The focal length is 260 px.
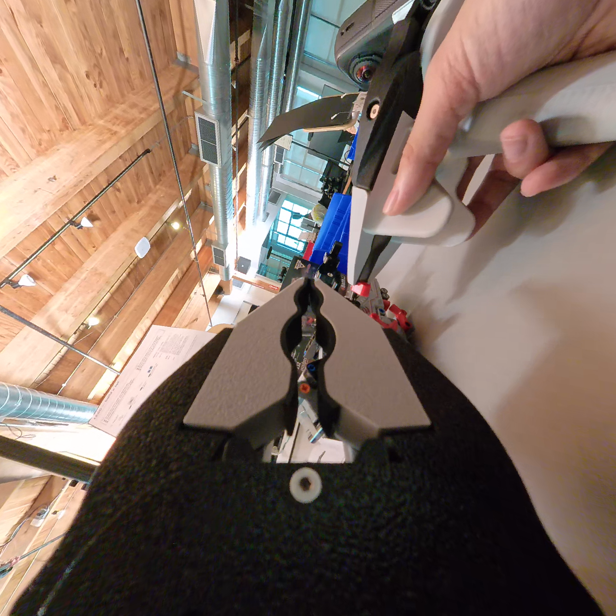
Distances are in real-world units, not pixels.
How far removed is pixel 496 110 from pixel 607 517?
0.518 feet

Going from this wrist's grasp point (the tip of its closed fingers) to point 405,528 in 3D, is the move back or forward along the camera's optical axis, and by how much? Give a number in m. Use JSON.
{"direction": "back", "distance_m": 0.108}

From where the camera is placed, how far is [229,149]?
405.8cm

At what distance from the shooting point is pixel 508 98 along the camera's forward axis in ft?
0.38

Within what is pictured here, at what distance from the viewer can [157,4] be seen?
2.98 meters

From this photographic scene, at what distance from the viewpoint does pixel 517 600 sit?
0.04 m

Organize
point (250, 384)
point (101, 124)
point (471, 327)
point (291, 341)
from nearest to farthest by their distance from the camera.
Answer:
point (250, 384), point (291, 341), point (471, 327), point (101, 124)

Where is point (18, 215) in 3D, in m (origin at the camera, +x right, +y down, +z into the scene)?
(-2.348, -0.752, 2.093)

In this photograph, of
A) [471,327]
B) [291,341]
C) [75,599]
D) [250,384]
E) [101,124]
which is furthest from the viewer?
[101,124]

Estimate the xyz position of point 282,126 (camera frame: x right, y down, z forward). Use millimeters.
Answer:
(-122, -857, 1220)

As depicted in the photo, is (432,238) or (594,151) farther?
(432,238)

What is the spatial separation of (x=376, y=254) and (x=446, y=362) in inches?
3.41

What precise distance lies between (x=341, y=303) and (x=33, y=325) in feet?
10.83

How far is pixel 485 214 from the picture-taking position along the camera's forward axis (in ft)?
0.52

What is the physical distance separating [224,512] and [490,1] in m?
0.17

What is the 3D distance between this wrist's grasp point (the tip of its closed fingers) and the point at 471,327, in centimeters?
10.4

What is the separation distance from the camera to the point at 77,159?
8.076 ft

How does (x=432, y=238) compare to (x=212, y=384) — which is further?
(x=432, y=238)

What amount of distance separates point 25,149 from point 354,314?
3552mm

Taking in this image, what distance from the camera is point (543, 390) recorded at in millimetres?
106

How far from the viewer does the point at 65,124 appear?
2.48 meters

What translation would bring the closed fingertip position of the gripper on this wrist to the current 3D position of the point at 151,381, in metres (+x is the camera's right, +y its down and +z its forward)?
(-0.387, 0.198, 0.488)

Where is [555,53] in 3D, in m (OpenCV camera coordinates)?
(0.095, -0.097, 0.099)

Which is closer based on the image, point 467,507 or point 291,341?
point 467,507

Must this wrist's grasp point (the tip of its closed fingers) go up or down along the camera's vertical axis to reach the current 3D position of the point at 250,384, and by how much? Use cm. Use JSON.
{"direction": "down", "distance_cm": 3.7}

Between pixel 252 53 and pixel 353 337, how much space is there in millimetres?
6616

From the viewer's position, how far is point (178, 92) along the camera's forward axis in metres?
3.29
